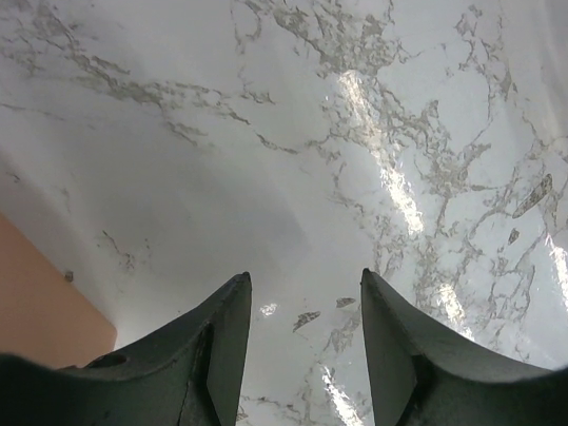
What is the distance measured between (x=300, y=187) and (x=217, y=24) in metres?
0.07

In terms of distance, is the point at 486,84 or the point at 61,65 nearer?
the point at 61,65

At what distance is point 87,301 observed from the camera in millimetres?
167

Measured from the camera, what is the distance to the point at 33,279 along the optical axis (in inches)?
5.66

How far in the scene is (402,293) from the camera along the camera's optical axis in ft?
0.65

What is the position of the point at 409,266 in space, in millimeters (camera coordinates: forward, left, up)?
(193, -60, -25)

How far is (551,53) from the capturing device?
17.3 centimetres

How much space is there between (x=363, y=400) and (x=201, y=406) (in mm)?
160

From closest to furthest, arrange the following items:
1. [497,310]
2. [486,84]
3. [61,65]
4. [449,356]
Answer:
[449,356] → [61,65] → [486,84] → [497,310]

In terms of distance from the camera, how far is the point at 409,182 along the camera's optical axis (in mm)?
179

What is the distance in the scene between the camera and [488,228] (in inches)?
7.70

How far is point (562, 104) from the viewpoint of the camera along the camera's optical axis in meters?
0.18

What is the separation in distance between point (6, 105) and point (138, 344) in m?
0.10

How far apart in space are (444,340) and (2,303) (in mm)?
123

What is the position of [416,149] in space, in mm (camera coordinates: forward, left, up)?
(175, -57, 27)

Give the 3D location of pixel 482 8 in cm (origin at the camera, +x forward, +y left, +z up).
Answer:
(16.1, -7.8, 8.1)

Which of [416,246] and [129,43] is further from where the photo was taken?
[416,246]

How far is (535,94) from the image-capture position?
17.8 cm

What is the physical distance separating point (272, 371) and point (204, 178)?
9.9cm

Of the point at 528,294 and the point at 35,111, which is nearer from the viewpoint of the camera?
the point at 35,111

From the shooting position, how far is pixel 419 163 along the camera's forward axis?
0.18m

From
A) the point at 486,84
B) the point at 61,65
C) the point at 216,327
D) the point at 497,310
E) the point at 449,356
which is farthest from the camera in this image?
the point at 497,310
